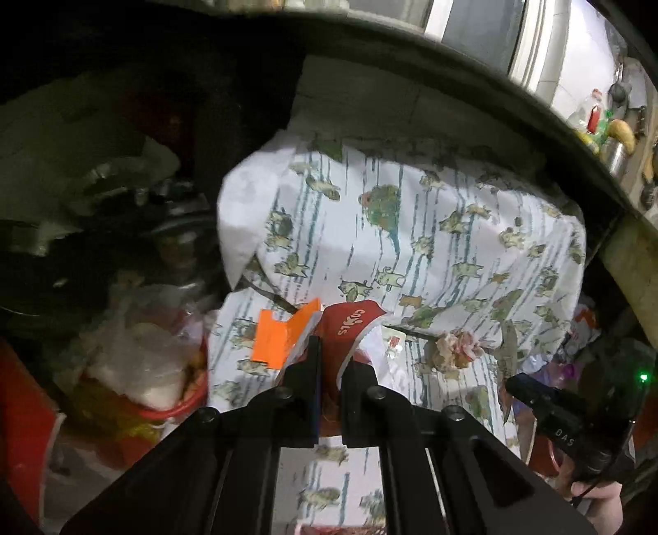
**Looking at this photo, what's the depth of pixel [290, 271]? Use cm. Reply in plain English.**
Close to 38.2 centimeters.

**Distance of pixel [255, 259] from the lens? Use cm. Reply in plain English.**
Around 37.5 centimeters.

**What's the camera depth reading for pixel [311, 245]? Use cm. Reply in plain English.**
Looks like 35.8 centimeters.

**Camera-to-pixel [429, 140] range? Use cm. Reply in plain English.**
Its depth is about 48.7 centimeters.

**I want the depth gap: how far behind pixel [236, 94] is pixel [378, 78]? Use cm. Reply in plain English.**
16.5 centimeters, approximately.

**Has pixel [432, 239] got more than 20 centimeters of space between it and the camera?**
Yes.

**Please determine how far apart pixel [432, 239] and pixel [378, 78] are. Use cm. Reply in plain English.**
Around 42.4 centimeters, point to point.

